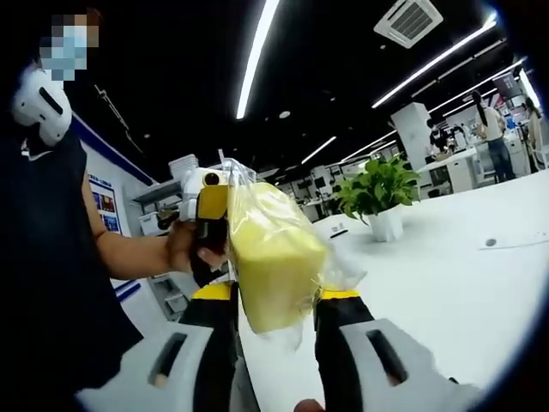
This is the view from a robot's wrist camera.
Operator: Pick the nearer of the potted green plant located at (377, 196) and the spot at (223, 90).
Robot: potted green plant located at (377, 196)
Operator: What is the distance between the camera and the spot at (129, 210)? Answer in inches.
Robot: 79.9
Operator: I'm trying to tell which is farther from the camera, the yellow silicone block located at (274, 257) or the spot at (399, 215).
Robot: spot at (399, 215)
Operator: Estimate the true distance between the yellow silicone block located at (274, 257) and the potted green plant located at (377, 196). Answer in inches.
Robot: 23.7
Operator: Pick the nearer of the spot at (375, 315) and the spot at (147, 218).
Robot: spot at (375, 315)
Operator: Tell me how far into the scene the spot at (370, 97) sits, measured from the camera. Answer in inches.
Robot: 136.5
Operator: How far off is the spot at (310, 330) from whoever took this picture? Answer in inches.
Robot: 12.8
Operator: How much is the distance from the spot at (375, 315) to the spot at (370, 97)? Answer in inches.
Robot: 187.8
